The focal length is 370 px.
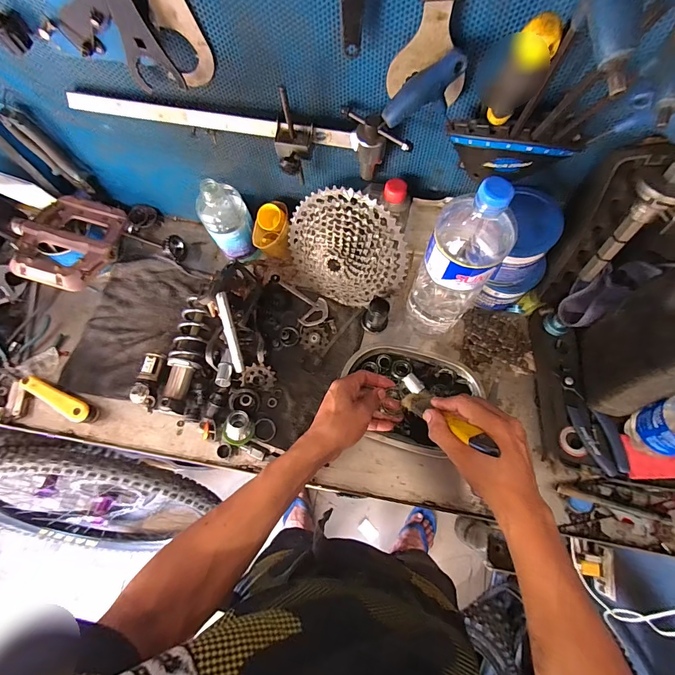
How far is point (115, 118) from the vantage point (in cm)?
50.7

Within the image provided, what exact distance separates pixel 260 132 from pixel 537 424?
578 millimetres

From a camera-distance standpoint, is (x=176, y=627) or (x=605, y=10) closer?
(x=605, y=10)

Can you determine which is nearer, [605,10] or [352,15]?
[605,10]

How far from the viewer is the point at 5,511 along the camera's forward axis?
1.069m

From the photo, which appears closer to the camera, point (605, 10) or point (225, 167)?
point (605, 10)

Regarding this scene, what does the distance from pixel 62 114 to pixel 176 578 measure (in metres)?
0.603

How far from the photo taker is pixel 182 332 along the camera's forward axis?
2.012ft

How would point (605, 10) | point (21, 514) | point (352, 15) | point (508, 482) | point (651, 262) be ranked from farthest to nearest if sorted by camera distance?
point (21, 514)
point (651, 262)
point (508, 482)
point (352, 15)
point (605, 10)

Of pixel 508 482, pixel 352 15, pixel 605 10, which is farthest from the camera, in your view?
pixel 508 482

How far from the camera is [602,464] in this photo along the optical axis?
1.622ft

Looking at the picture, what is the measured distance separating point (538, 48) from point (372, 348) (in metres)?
0.411

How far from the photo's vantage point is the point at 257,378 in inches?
23.22

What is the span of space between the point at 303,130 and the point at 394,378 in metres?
0.376

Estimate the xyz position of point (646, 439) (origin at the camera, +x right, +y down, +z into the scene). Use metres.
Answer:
(0.385, 0.127, 0.462)

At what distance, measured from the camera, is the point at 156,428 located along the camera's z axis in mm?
597

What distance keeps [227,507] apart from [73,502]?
1226 mm

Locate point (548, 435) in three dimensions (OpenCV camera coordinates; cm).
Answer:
(31.0, 14.4, 54.6)

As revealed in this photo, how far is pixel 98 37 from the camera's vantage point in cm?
38.8

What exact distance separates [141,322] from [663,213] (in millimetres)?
758

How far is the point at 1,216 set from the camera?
38.8cm

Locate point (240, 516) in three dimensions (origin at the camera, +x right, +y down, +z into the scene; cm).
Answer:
(-10.1, 18.6, 38.6)

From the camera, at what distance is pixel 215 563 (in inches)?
14.41
